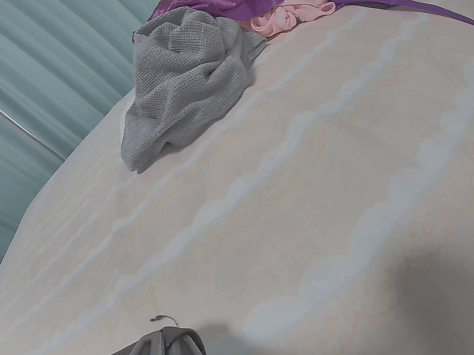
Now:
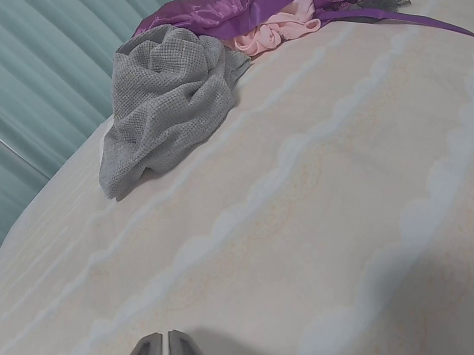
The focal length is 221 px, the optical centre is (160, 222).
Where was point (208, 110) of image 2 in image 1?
[225, 88]
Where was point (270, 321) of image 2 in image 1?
[274, 267]
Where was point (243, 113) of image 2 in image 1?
[258, 92]
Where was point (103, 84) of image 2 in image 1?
[119, 63]
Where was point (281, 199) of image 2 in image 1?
[288, 168]
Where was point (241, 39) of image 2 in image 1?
[258, 21]
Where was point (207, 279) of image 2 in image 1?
[222, 235]
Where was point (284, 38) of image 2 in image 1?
[299, 20]
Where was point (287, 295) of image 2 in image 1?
[289, 246]
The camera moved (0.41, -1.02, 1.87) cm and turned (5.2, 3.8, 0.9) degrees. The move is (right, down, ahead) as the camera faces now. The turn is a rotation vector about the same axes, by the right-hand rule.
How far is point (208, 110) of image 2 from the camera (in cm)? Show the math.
In image 1: (225, 88)
Lens distortion: too large to triangulate
Depth: about 18.8 cm
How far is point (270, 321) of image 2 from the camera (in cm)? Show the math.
In image 1: (274, 267)
Lens distortion: too large to triangulate
Depth: about 7.8 cm
